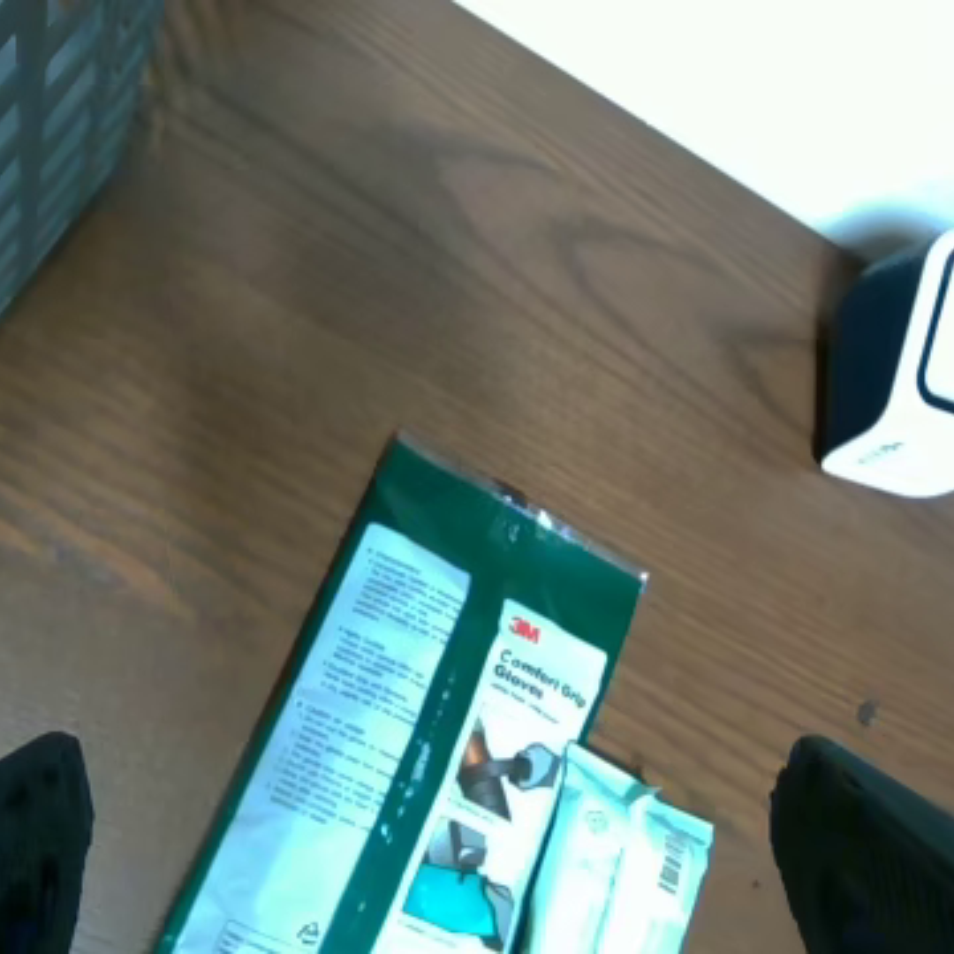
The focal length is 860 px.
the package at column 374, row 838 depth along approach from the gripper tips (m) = 0.17
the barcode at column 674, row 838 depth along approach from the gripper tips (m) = 0.20
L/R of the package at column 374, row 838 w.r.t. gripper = left
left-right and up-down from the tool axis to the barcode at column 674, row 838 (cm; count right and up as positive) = (11, -24)
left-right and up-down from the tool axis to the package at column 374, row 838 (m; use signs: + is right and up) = (-0.02, -0.20)
